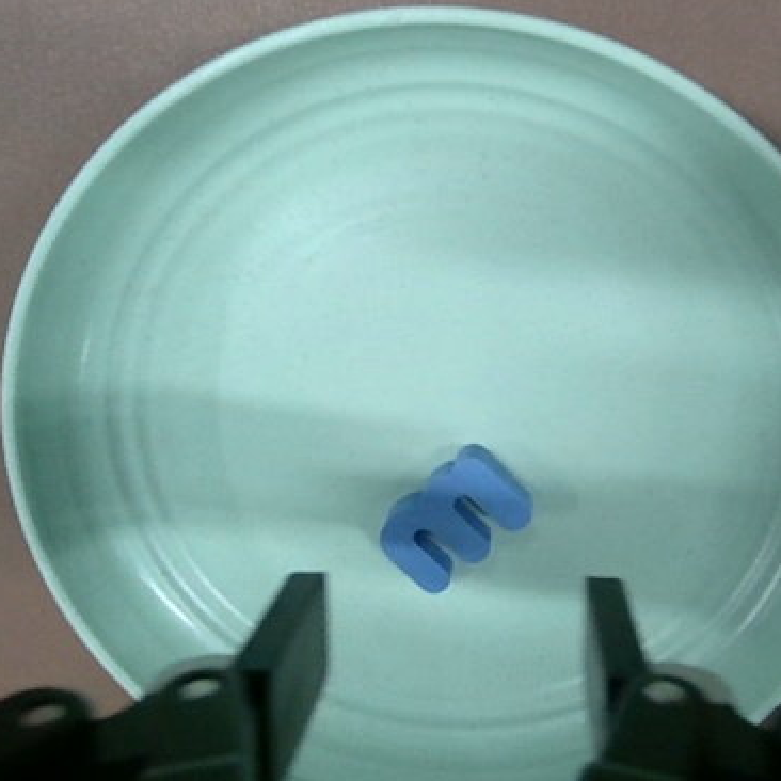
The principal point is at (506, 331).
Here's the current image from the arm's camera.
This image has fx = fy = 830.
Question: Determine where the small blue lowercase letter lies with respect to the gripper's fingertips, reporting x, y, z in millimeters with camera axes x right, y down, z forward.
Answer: (-2, -16, 41)

